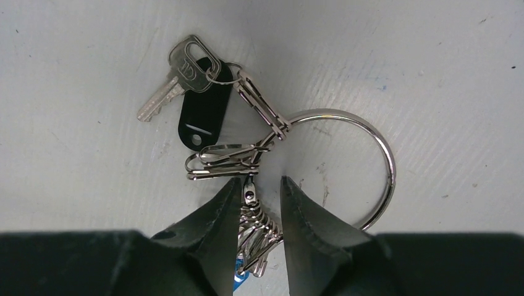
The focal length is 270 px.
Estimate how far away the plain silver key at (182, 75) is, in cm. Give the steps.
Physical size ≈ 5.2 cm
Endpoints: (138, 120), (209, 49)
Apparent size = √((209 − 138)² + (120 − 49)²) = 100 px
Distance from the camera = focal length × physical size / apparent size = 270 × 5.2 / 100 = 14.0 cm
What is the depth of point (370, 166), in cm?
14.8
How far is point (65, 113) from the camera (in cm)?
13.9
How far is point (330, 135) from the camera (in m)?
0.142
